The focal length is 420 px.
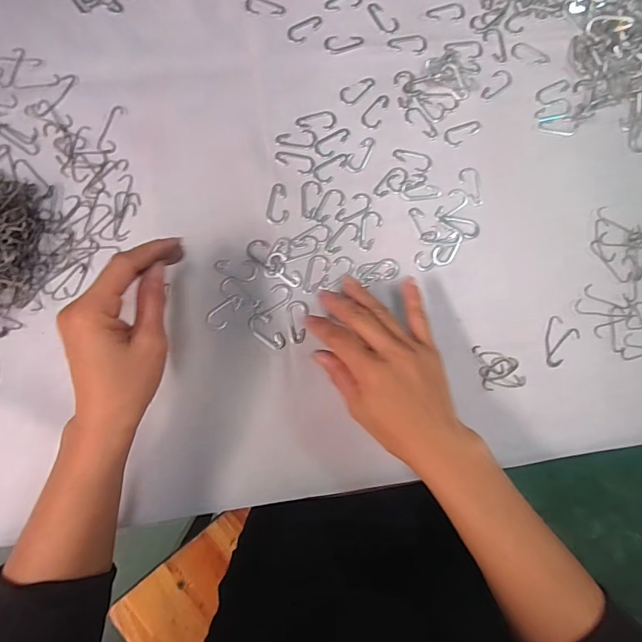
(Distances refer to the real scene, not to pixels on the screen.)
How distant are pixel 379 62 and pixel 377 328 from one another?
264 millimetres

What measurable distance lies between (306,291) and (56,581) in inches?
10.29

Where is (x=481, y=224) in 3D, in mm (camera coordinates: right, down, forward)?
(146, -88, 381)

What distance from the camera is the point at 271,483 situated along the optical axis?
1.125 feet

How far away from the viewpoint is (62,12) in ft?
1.249

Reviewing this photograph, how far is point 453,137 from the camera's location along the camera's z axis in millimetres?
389

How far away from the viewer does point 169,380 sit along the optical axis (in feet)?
1.165

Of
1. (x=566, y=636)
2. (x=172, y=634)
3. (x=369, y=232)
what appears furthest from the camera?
(x=172, y=634)

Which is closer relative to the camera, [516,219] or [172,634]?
[516,219]

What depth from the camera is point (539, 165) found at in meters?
0.387

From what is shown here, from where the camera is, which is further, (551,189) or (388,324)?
(551,189)

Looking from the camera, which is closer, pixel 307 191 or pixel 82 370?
pixel 82 370

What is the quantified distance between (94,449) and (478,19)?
49.0 centimetres

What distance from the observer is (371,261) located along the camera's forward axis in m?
0.372

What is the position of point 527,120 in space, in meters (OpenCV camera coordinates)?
(0.194, -0.188, 0.393)

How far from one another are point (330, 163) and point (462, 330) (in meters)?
0.192

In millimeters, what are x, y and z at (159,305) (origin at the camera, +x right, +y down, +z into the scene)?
(-111, -10, 288)

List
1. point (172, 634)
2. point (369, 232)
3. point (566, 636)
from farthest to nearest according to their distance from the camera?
point (172, 634), point (369, 232), point (566, 636)

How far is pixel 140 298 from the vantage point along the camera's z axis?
0.279m

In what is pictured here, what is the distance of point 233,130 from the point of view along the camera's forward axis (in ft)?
1.248

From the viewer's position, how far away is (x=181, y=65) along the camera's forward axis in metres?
0.385

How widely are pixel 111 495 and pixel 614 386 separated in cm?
41.0

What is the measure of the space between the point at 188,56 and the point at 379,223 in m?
0.234
